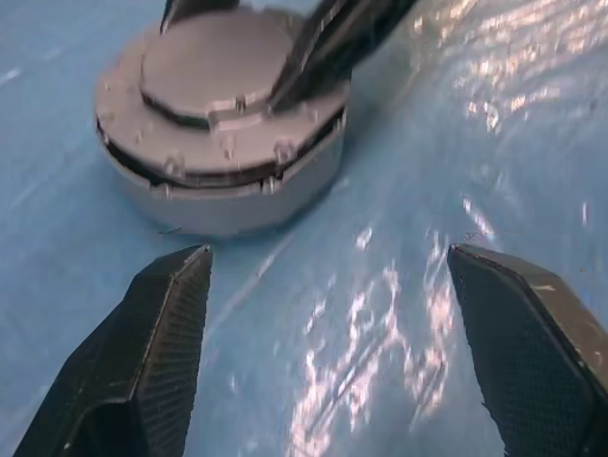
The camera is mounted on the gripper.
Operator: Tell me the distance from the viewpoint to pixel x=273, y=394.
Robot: 14.9 centimetres
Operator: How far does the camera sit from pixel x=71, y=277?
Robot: 16.5 centimetres
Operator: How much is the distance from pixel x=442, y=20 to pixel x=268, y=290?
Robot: 17.7 centimetres
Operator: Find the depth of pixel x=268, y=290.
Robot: 16.8 centimetres
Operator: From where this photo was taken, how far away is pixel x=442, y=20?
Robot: 24.7 centimetres
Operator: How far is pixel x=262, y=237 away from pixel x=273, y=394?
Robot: 5.7 centimetres
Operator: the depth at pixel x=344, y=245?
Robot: 17.9 centimetres
